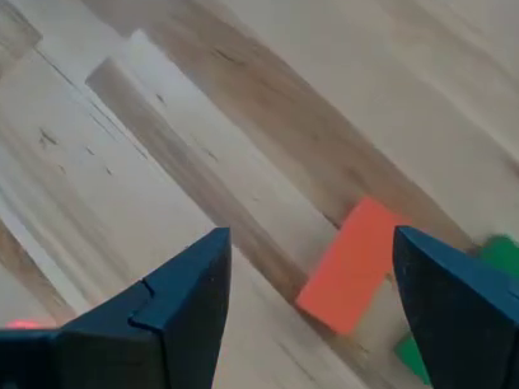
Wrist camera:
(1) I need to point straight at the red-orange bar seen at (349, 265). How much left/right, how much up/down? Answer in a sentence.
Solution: Adjust 23 millimeters right and 55 millimeters down.
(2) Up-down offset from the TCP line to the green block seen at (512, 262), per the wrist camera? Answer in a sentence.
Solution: The green block seen at (512, 262) is 51 millimeters down.
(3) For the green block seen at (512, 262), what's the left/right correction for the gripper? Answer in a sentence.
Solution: It comes to 98 millimeters right.
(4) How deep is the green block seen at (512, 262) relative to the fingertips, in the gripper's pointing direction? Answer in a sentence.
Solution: The green block seen at (512, 262) is 68 millimeters ahead.
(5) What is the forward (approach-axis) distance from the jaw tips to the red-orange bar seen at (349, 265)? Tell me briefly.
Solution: Estimated 72 millimeters.
